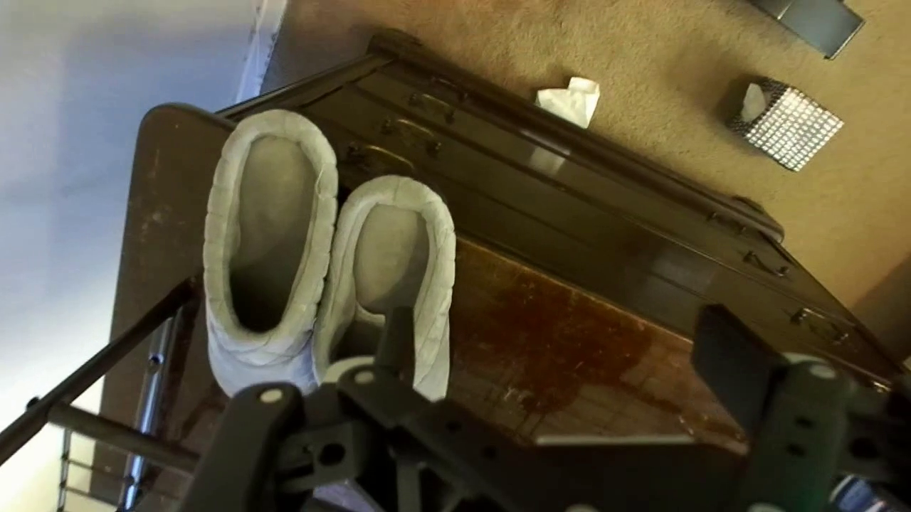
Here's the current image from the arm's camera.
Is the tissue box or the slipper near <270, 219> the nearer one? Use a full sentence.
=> Between the tissue box and the slipper near <270, 219>, the one that comes first in depth is the slipper.
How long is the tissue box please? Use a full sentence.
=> Measured end to end, the tissue box is approximately 16.5cm.
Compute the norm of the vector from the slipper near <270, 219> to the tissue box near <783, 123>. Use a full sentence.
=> The actual distance between the slipper near <270, 219> and the tissue box near <783, 123> is close to 96.4cm.
